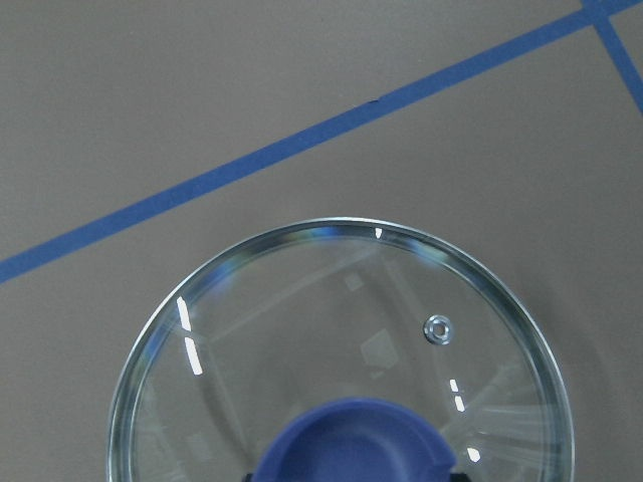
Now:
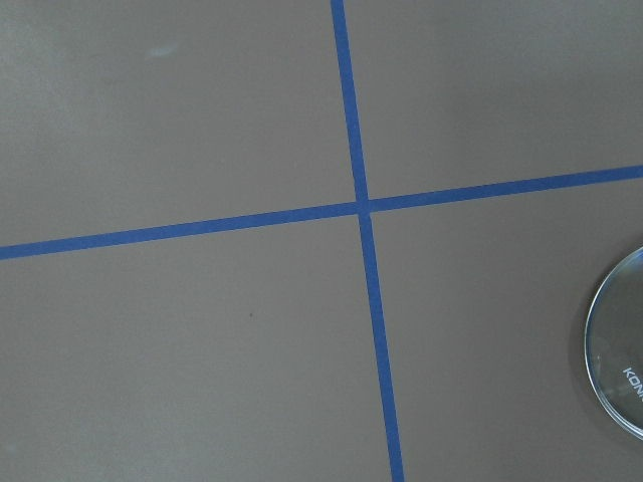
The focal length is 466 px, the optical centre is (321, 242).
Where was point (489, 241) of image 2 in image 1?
[100, 319]
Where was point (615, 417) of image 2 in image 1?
out of view
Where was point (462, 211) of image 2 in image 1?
[43, 285]
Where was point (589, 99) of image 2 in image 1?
[193, 61]
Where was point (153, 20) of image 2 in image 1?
out of view
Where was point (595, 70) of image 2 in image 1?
[189, 17]
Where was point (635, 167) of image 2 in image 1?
[294, 137]
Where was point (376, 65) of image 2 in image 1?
out of view
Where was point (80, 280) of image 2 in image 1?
out of view
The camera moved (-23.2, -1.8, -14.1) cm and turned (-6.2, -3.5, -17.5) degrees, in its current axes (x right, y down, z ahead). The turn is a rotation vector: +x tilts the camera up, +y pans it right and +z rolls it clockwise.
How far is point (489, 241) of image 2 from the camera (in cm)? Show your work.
In image 1: (100, 319)
Lens distortion: small
Corrected for the turn = (100, 319) rotated by (6.2, 3.5, 17.5) degrees = (130, 204)
Disparity in x = 130 − 489 = -359 px
Pixels from centre = 130 − 321 = -191 px
Depth = (focal length × move right − pixels from centre × move ahead) ÷ disparity = (466 × (-23.2) − (-191) × (-14.1)) ÷ (-359) = (-10811.2 − 2693.1) ÷ (-359) = -13504.3 ÷ (-359) = 37.6 cm
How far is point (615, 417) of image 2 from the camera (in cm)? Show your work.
In image 1: out of view, so can't triangulate
Estimated depth ≈ 36.7 cm
